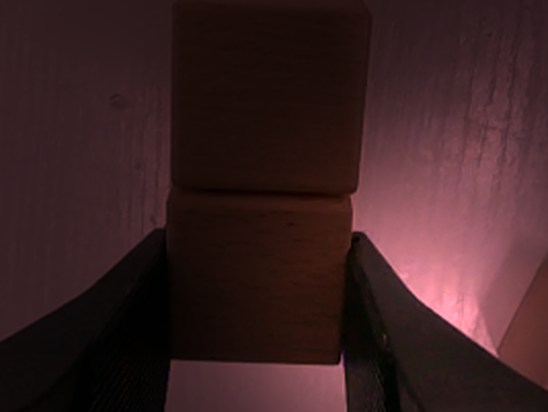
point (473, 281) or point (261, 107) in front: Point (261, 107)
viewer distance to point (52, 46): 19.3cm
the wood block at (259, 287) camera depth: 13.4cm
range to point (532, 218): 20.9cm
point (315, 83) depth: 12.1cm
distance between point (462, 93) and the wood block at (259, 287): 8.9cm
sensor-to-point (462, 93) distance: 19.6cm
